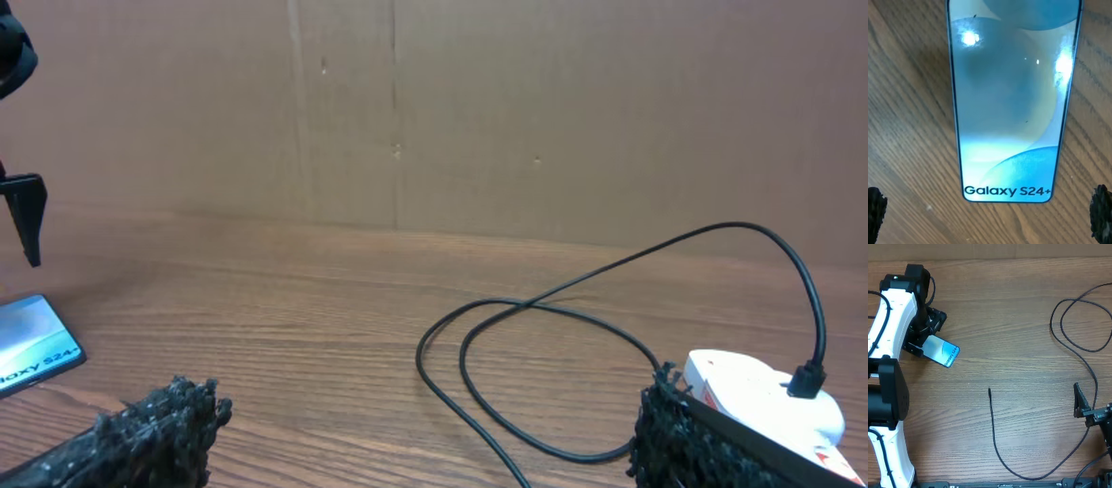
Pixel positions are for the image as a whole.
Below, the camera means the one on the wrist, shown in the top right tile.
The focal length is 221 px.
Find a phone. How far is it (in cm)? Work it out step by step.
Position in the image: (1014, 101)
Endpoints: (953, 101), (1068, 101)
Size in the image = 1068 - 953 = 115 px
Real size ≈ 7.6 cm
Distance from the camera = focal length * real size / size in the image = 221 * 7.6 / 115 = 14.6 cm
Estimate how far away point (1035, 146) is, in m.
0.158
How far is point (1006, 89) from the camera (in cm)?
14.0
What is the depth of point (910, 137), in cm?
16.8
